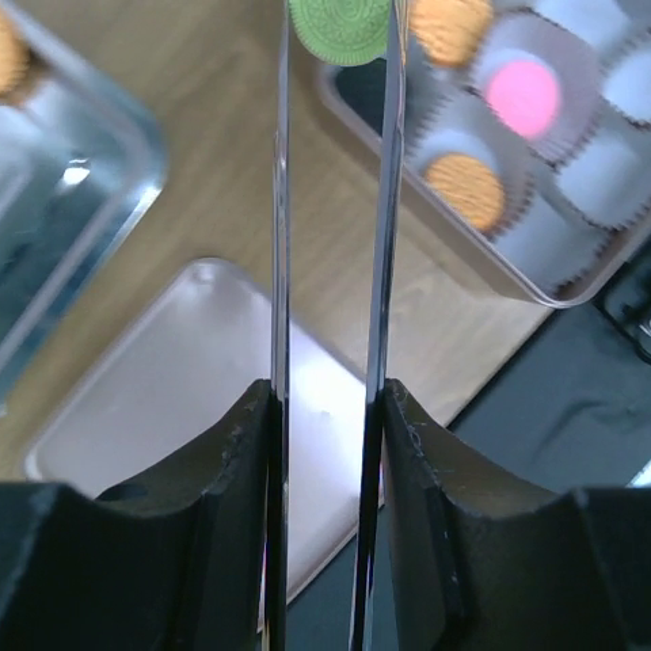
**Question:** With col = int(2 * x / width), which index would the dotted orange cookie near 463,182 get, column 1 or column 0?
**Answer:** Column 1.

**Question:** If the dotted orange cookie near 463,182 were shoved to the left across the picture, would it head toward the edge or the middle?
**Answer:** The middle.

